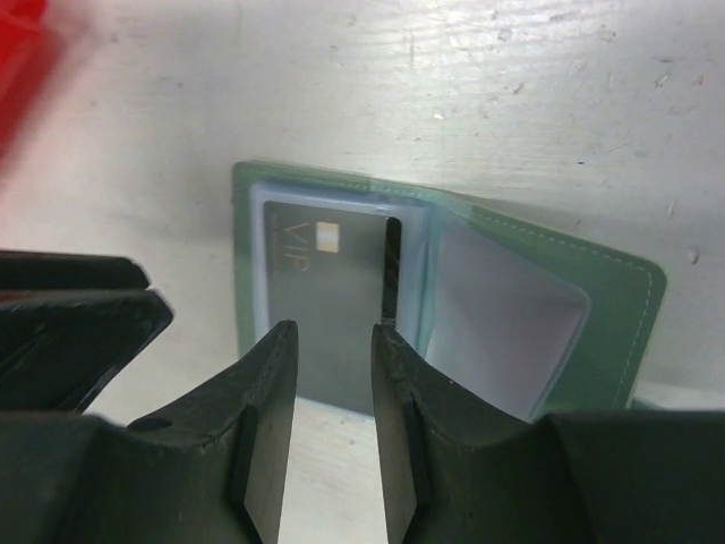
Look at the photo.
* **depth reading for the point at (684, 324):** 6.1 inches.
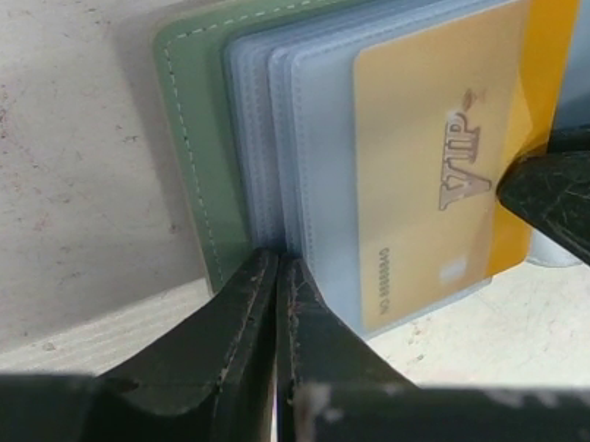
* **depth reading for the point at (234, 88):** 4.7 inches.
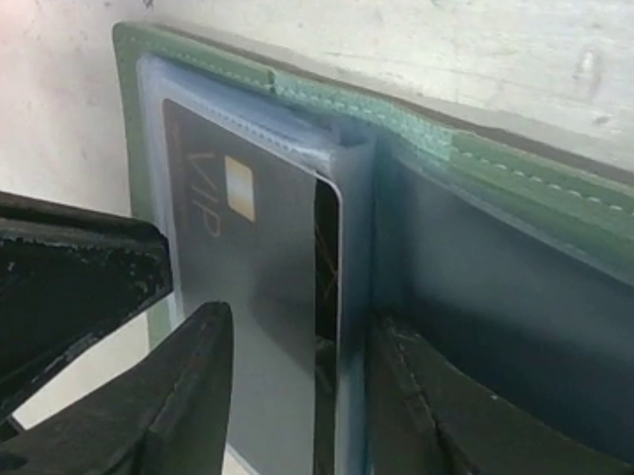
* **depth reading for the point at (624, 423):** 4.7 inches.
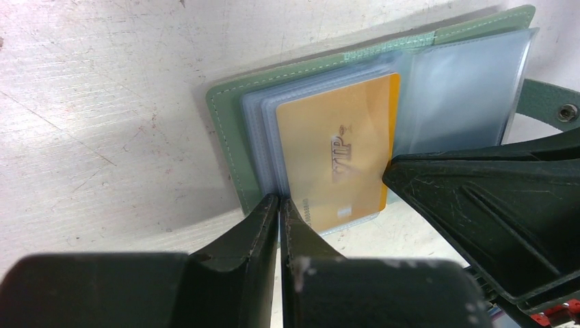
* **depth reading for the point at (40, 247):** 4.8 inches.
